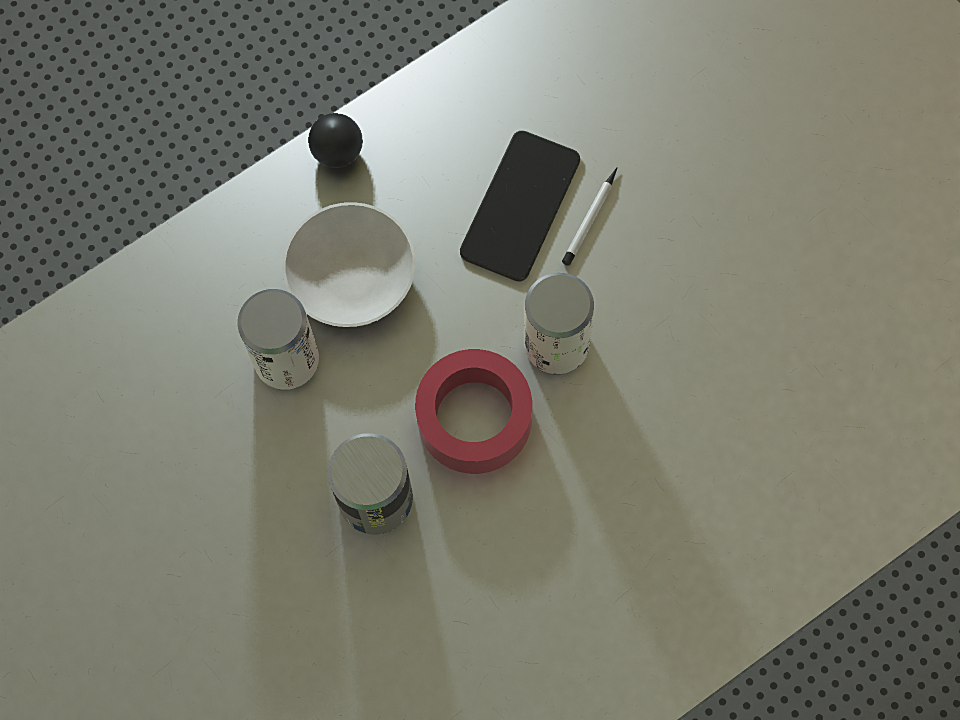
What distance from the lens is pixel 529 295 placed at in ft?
5.68

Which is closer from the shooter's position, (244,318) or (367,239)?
(244,318)

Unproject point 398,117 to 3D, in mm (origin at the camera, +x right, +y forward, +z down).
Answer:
(-86, 1926, -257)

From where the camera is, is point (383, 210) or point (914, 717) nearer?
point (383, 210)

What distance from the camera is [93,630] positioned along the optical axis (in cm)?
176.2

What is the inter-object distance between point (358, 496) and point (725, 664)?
15.29 inches

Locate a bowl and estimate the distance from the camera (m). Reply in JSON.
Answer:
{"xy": [349, 264], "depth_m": 1.871}

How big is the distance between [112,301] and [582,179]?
502mm

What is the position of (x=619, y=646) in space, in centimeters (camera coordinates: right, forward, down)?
(13.4, 174.7, 27.5)

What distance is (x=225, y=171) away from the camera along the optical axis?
2.88 metres

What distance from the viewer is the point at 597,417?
1.82m

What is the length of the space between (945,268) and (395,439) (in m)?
0.59

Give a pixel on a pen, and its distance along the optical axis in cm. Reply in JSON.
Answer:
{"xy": [588, 220], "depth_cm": 187.5}

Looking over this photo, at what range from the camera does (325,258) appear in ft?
6.14

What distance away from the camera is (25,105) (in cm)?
292.4

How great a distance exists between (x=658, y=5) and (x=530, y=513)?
0.58 m

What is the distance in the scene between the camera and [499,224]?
187.7 cm

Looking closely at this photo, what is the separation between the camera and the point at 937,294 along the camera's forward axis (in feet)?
6.08

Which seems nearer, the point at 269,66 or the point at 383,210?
the point at 383,210
